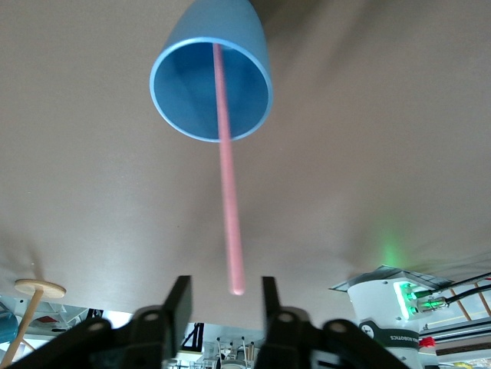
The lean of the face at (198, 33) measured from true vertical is 3 deg.
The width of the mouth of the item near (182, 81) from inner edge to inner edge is 2.9 in.
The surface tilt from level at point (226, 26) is 85 deg.
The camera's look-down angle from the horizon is 37 deg.
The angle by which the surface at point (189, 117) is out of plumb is 5 deg.
